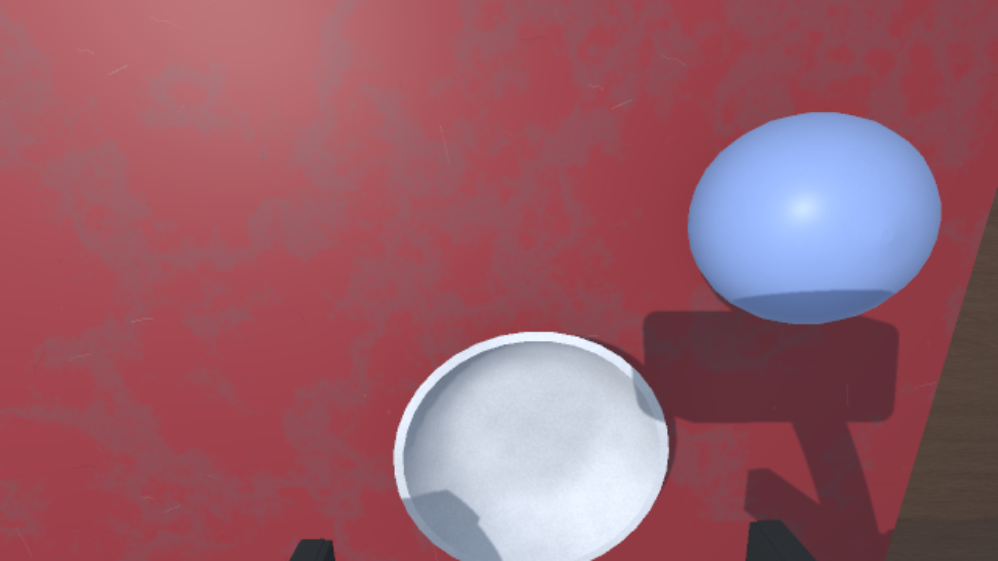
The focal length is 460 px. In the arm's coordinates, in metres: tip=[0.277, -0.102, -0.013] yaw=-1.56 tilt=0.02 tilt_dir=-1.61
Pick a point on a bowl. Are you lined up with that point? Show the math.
Bowl: pixel (530, 451)
Spot straight below the gripper: (522, 437)
Offset right in the picture ≈ 0.004 m
Offset up in the picture ≈ -0.006 m
Picture right, in the arm's axes = (cos(yaw), sin(yaw)) = (cos(-1.56), sin(-1.56)) = (0.011, -1.000)
Picture up, in the arm's axes = (-sin(yaw), cos(yaw)) = (1.000, 0.011)
Move = offset right · picture right + offset up · picture up = 0.004 · (0.011, -1.000) + (-0.006) · (1.000, 0.011) = (-0.006, -0.004) m
New position = tip + move = (0.277, -0.102) + (-0.006, -0.004) = (0.271, -0.106) m
Distance to move = √((-0.006)² + (-0.004)²) = 0.007 m
Lined up (within 0.02 m)? 0.007 < 0.02, so yes
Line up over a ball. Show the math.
Ball: pixel (814, 218)
Spot straight below the gripper: (522, 437)
Offset right in the picture ≈ 0.062 m
Offset up in the picture ≈ 0.081 m
Picture right, in the arm's axes = (cos(yaw), sin(yaw)) = (cos(-1.56), sin(-1.56)) = (0.011, -1.000)
Picture up, in the arm's axes = (-sin(yaw), cos(yaw)) = (1.000, 0.011)
Move = offset right · picture right + offset up · picture up = 0.062 · (0.011, -1.000) + 0.081 · (1.000, 0.011) = (0.082, -0.061) m
New position = tip + move = (0.277, -0.102) + (0.082, -0.061) = (0.359, -0.163) m
Distance to move = √(0.082² + (-0.061)²) = 0.102 m
Lined up before the move (within 0.02 m)? 0.102 ≥ 0.02, so no
